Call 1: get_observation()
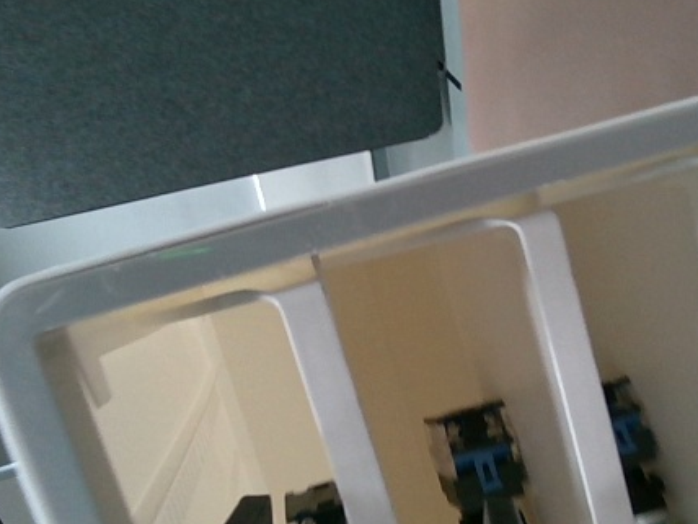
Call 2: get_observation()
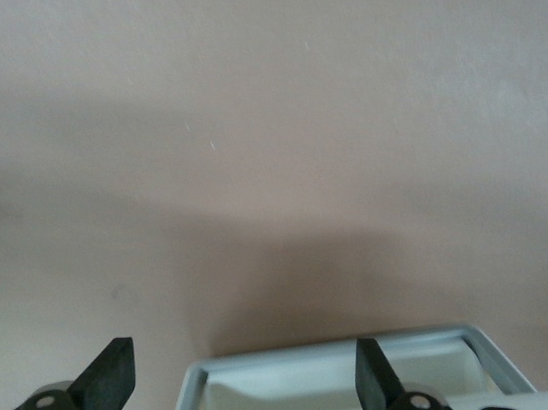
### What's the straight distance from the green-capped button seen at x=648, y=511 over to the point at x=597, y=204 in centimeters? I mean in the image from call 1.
It comes to 13.7 centimetres.

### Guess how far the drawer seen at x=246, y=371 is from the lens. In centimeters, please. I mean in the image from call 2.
That's 35.7 centimetres.

